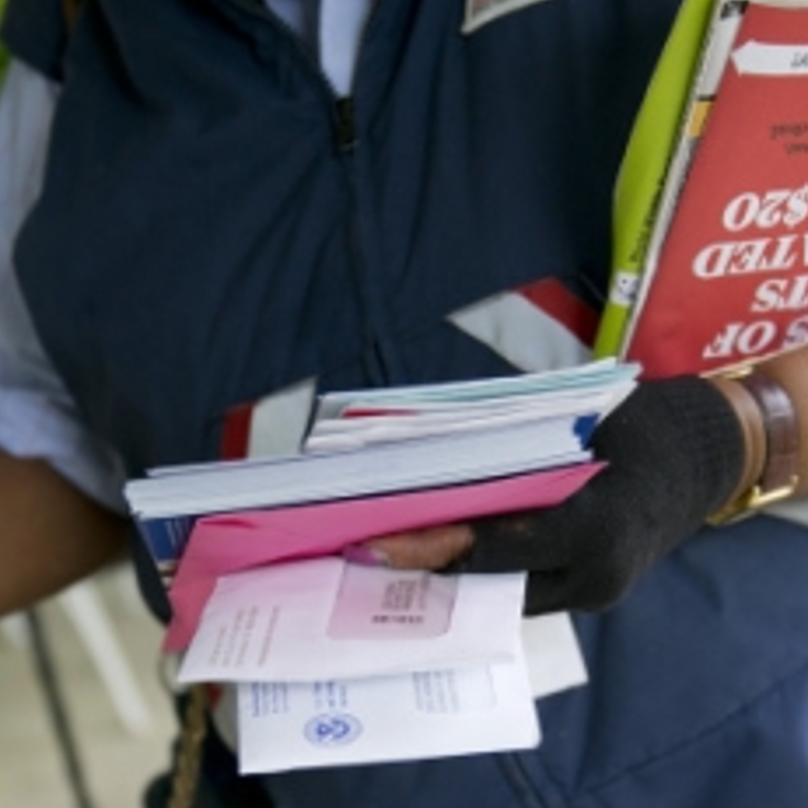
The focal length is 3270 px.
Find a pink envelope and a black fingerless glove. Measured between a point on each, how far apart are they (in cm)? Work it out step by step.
Pink envelope: pixel (341, 529), depth ≈ 134.0 cm
Black fingerless glove: pixel (624, 501), depth ≈ 133.6 cm
Difference in the image plane ≈ 11.6 cm
Depth difference = 134.0 - 133.6 = 0.4 cm
Total distance = √(difference in the image plane² + depth difference²) = √(11.6² + 0.4²) = 11.6 cm
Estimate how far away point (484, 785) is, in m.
1.50
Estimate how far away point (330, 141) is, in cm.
148.4
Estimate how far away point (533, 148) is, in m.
1.46
